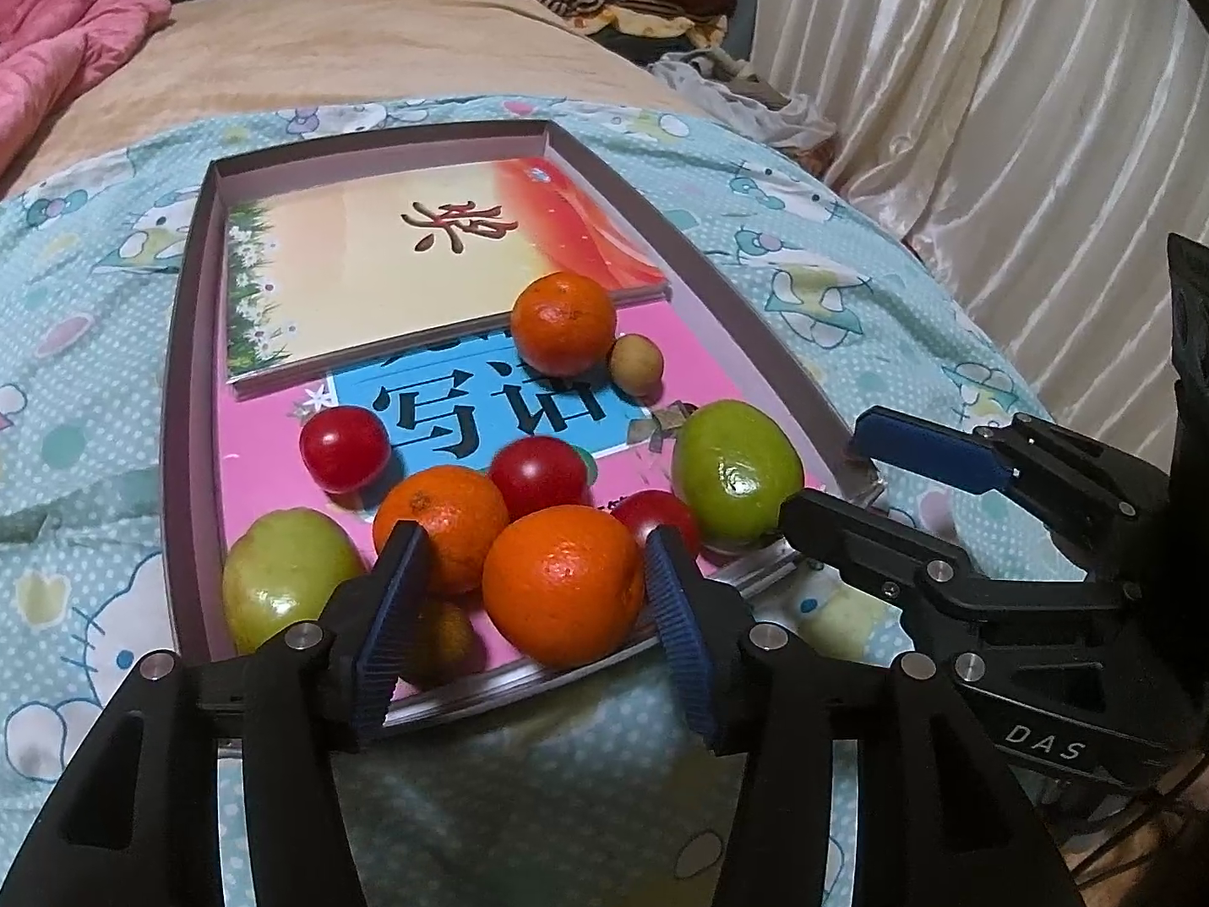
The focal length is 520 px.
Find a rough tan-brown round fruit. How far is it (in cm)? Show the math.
Pixel: (634, 358)
Endpoints: (636, 334), (636, 397)
Size in the image = 397 − 334 = 63 px
True size ≈ 2.5 cm
Distance from the camera = focal length × true size / size in the image = 520 × 2.5 / 63 = 20.6 cm
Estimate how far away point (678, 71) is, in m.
1.227
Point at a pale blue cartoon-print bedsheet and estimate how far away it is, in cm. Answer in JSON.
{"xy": [606, 823], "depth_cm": 11.2}
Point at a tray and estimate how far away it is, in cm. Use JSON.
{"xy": [212, 427], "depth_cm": 16.6}
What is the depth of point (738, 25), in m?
1.322
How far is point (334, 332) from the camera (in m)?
0.193
